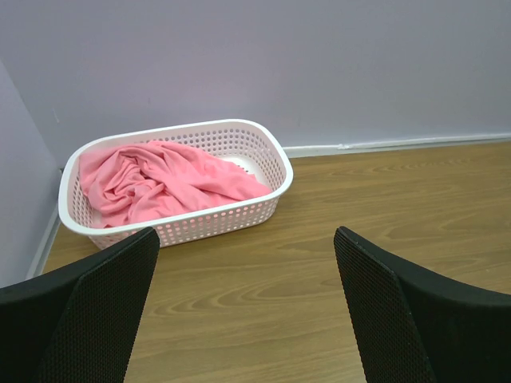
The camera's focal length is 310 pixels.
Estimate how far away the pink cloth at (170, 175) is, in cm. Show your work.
Actual size ≈ 27.0 cm
Edges: (84, 192), (234, 164)
Size in pixels = sqrt((234 - 84)^2 + (192 - 164)^2) = 153 px
Distance = focal length * actual size / size in pixels = 310 * 27.0 / 153 = 54.7 cm
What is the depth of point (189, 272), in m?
0.468
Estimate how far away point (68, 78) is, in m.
0.545
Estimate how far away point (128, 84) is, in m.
0.570
